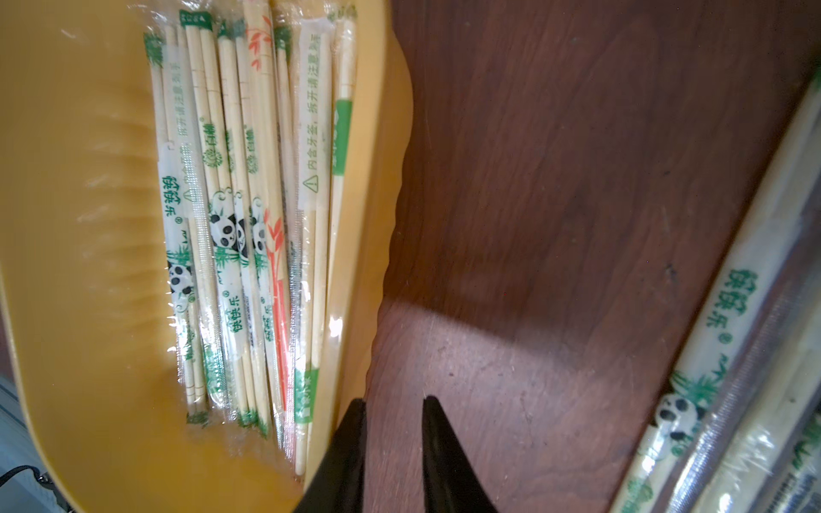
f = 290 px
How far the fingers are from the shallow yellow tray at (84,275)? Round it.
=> The separation between the fingertips and the shallow yellow tray measures 7 inches.
